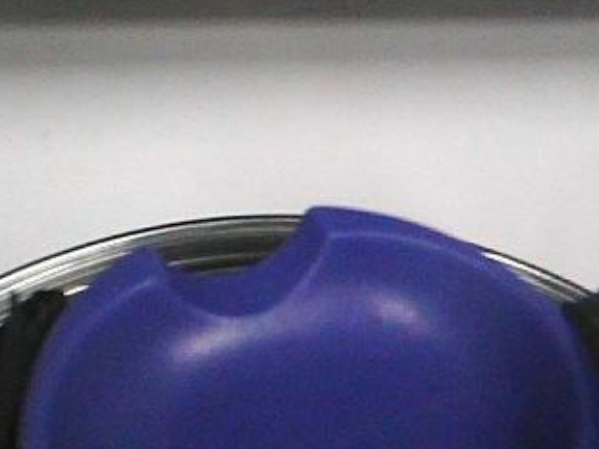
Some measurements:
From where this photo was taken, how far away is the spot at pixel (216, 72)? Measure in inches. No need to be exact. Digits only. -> 17
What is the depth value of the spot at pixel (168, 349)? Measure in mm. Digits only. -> 102
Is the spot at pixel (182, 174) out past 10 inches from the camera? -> yes
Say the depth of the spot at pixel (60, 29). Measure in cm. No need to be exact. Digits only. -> 40
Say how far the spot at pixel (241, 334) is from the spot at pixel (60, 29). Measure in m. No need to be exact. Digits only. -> 0.32
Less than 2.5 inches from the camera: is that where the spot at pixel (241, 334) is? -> no
